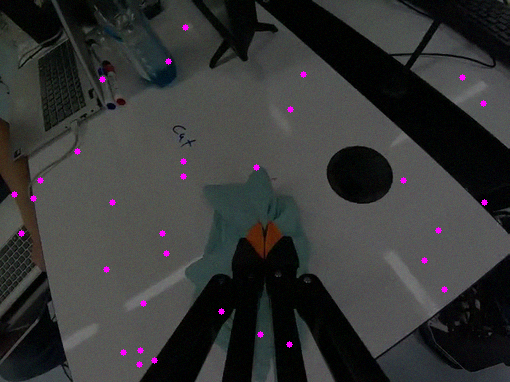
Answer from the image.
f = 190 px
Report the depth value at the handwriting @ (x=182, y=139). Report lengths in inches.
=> about 13.2 inches
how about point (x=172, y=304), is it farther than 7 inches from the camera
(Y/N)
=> Y
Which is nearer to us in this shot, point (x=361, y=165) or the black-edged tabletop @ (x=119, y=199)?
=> point (x=361, y=165)
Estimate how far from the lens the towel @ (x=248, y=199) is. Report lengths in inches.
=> about 8.5 inches
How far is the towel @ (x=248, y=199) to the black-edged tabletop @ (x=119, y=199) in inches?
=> about 9.6 inches
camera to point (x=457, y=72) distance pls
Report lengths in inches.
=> about 11.2 inches
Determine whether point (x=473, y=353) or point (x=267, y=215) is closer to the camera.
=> point (x=267, y=215)
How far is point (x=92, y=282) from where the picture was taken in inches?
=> about 10.9 inches
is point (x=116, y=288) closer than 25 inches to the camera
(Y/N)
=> Y
